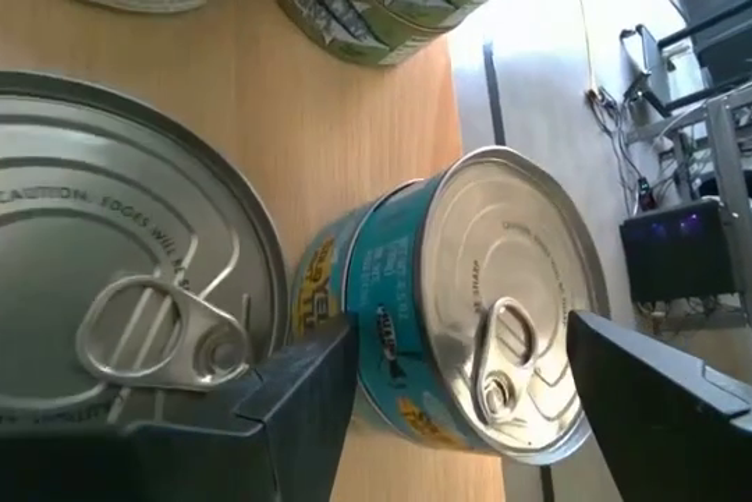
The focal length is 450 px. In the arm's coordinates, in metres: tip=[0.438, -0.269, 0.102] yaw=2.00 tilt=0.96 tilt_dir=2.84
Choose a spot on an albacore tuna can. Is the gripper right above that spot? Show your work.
Albacore tuna can: at (475, 264)
Where the gripper would land: (470, 329)
Offset right in the image ≈ 0.000 m
Offset up in the image ≈ 0.017 m
Image right, in the arm's axes = (cos(yaw), sin(yaw)) = (cos(2.00), sin(2.00)) = (-0.416, 0.909)
Image up, in the arm's axes = (-sin(yaw), cos(yaw)) = (-0.909, -0.416)
Move = offset right × image right + offset up × image up = 0.000 × (-0.416, 0.909) + 0.017 × (-0.909, -0.416) = (-0.015, -0.007) m
New position = tip + move = (0.438, -0.269) + (-0.015, -0.007) = (0.423, -0.276) m
Distance to move = √((-0.015)² + (-0.007)²) = 0.017 m
Lined up (within 0.02 m)? 0.017 < 0.02, so yes
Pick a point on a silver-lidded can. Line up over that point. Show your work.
Silver-lidded can: at (119, 214)
Where the gripper would land: (470, 329)
Offset right in the image ≈ -0.070 m
Offset up in the image ≈ 0.019 m
Image right, in the arm's axes = (cos(yaw), sin(yaw)) = (cos(2.00), sin(2.00)) = (-0.416, 0.909)
Image up, in the arm's axes = (-sin(yaw), cos(yaw)) = (-0.909, -0.416)
Move = offset right × image right + offset up × image up = -0.070 × (-0.416, 0.909) + 0.019 × (-0.909, -0.416) = (0.012, -0.072) m
New position = tip + move = (0.438, -0.269) + (0.012, -0.072) = (0.450, -0.341) m
Distance to move = √(0.012² + (-0.072)²) = 0.073 m
Lined up already (within 0.02 m)? 0.073 ≥ 0.02, so no
